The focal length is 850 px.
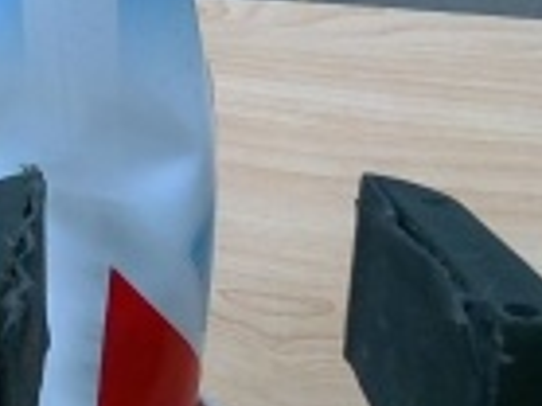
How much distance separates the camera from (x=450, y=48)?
383 millimetres

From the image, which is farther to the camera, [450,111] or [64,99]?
[450,111]

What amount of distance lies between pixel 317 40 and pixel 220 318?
167mm

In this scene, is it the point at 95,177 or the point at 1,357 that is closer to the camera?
the point at 1,357

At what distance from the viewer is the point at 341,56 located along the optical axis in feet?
1.253

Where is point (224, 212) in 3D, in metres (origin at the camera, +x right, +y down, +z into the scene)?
(-0.018, 0.003, 0.310)

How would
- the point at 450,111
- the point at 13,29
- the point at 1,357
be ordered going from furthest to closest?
the point at 450,111
the point at 13,29
the point at 1,357

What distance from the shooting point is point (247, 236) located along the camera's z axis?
30.0cm

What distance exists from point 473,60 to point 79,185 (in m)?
0.297

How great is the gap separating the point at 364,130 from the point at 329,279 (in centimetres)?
8.1

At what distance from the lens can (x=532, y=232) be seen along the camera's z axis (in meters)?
0.298

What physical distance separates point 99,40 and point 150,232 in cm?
2.6

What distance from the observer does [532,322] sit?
2.95 inches

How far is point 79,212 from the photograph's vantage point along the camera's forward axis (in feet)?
0.341

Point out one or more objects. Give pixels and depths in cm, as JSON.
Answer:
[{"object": "tube", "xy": [91, 111], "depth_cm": 10.3}]

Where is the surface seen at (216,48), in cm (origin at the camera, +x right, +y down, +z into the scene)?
(-2.6, -7.1, 39.2)

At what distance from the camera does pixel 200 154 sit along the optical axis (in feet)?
0.366

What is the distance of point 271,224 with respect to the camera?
305mm
